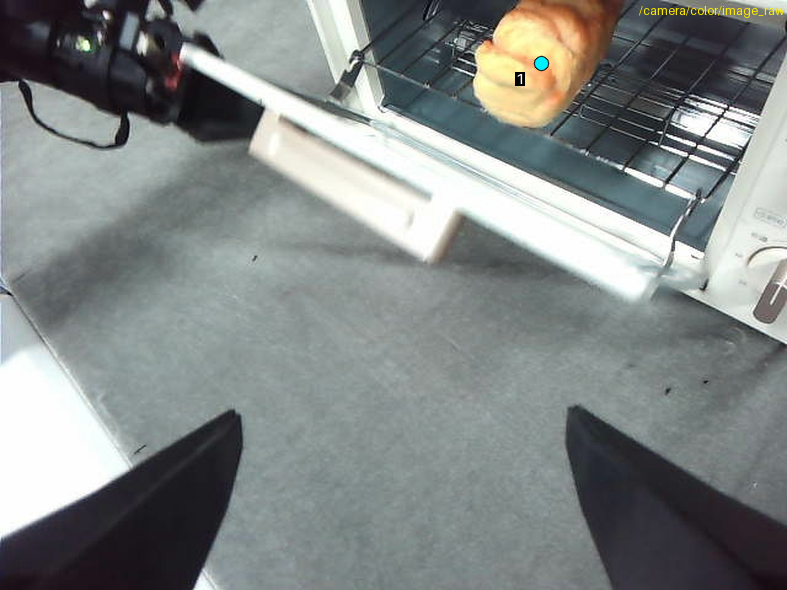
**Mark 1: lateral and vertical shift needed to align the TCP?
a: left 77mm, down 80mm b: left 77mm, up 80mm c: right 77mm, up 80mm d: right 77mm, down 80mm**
c

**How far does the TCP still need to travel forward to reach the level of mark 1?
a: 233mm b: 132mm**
a

